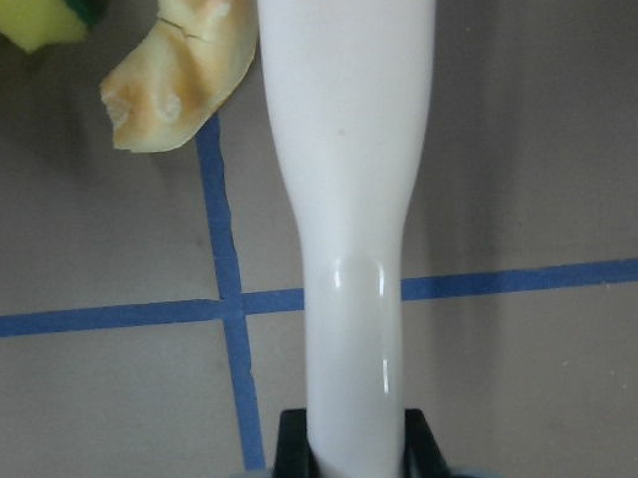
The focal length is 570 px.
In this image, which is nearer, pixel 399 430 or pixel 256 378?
pixel 399 430

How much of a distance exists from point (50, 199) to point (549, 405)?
23.0 centimetres

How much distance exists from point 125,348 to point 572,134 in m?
0.202

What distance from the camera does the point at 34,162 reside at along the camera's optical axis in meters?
0.221

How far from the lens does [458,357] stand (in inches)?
9.70

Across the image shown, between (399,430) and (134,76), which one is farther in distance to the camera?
(134,76)

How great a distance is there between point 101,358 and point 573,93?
221 millimetres

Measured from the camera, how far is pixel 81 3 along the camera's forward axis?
20.2cm

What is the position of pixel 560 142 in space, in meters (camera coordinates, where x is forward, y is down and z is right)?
(0.219, -0.037, 0.092)

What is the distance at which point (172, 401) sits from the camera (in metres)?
0.253

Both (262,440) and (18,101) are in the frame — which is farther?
(262,440)

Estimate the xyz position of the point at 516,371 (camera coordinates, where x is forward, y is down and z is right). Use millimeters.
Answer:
(249, 58, 86)

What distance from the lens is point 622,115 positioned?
216 millimetres

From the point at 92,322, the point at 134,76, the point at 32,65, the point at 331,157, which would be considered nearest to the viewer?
the point at 331,157

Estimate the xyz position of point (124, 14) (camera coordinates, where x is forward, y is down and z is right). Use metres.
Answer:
(0.208, -0.083, -0.072)

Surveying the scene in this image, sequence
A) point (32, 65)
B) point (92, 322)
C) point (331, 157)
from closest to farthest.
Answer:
point (331, 157)
point (32, 65)
point (92, 322)

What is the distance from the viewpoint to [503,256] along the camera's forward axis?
233 millimetres

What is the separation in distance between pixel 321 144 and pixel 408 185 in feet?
0.079

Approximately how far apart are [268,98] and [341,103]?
0.020 meters

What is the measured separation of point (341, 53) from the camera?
0.417ft

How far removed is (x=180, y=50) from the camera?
0.622ft

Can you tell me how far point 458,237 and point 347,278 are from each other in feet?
0.362

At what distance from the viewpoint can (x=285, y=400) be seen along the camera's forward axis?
0.253 m
